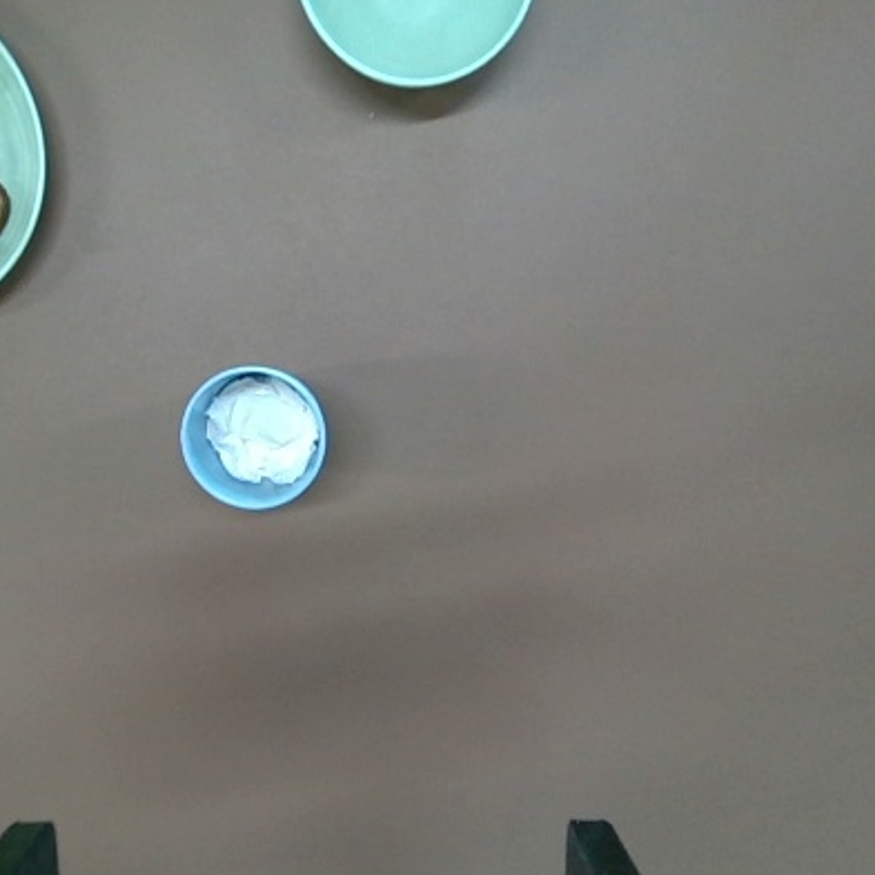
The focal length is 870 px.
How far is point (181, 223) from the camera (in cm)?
54.6
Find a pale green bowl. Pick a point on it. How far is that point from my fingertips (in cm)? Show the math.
Where the fingertips would meet: pixel (315, 839), depth ≈ 16.4 cm
Pale green bowl: pixel (410, 25), depth ≈ 51.0 cm
Forward = object depth - fingertip depth = 51.0 - 16.4 = 34.6 cm
Right of the fingertips ≈ 3.5 cm
Down from the fingertips ≈ -35.2 cm
Straight-line distance = sqrt(forward^2 + right^2 + down^2) = sqrt(34.6^2 + 3.5^2 + (-35.2)^2) = 49.5 cm
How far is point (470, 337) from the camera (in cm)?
56.4
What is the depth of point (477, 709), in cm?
61.9
